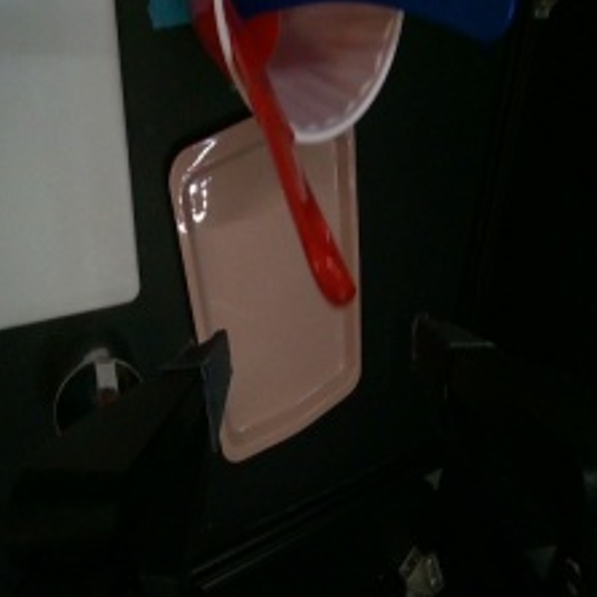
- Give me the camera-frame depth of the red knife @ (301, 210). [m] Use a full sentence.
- In camera coordinates, the red knife @ (301, 210) has a depth of 0.128 m.
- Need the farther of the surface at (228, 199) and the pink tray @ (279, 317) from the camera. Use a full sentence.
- Checking the surface at (228, 199) against the pink tray @ (279, 317), the farther from the camera turns out to be the pink tray @ (279, 317).
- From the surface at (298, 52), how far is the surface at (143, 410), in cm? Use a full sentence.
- A straight line from the surface at (298, 52) to the surface at (143, 410) would be 20.6 cm long.
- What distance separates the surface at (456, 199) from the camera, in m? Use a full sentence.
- The depth of the surface at (456, 199) is 0.419 m.
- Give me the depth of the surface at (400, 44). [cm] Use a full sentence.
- The estimated depth of the surface at (400, 44) from the camera is 33.1 cm.
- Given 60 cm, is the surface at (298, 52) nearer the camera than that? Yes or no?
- yes
